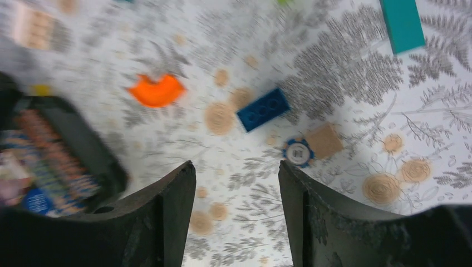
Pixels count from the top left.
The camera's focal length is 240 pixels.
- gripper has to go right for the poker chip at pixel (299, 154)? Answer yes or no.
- yes
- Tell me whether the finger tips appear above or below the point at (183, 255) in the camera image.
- Above.
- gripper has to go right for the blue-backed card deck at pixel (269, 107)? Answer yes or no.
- yes
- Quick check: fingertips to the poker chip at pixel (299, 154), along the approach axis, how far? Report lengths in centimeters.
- 9.6 centimeters.
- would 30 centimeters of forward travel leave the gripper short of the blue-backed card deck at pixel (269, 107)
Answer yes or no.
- no
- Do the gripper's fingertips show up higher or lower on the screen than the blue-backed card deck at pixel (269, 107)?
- Lower.
